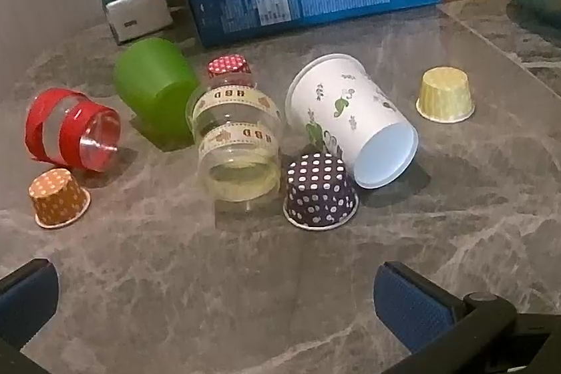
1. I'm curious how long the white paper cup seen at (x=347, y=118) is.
About 3.8 in
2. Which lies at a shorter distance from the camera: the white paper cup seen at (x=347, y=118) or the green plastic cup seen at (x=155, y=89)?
The white paper cup
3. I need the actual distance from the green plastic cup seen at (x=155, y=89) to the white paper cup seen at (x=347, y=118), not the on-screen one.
About 6.6 in
